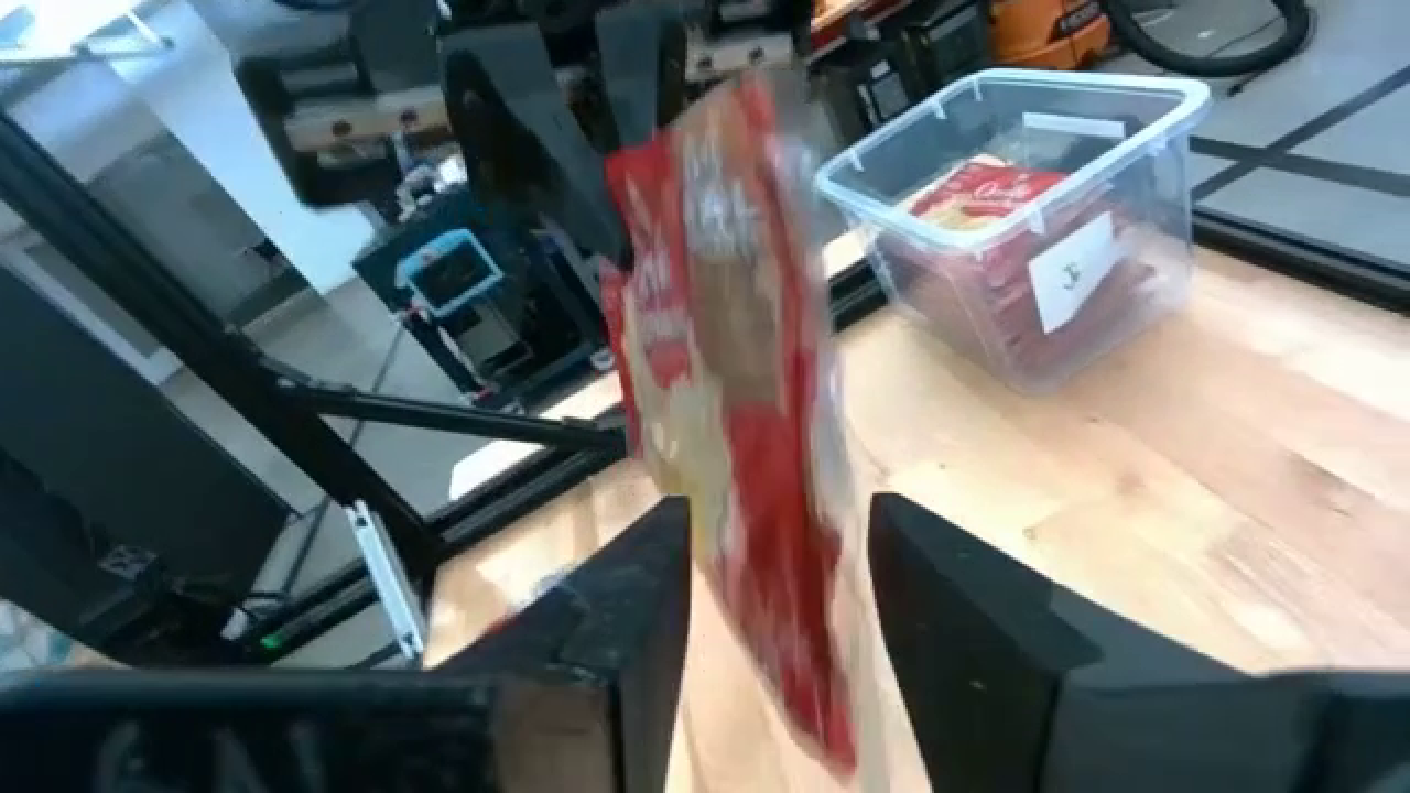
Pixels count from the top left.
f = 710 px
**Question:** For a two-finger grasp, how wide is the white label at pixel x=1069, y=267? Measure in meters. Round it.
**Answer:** 0.06

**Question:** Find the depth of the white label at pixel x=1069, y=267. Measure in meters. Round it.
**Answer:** 0.45

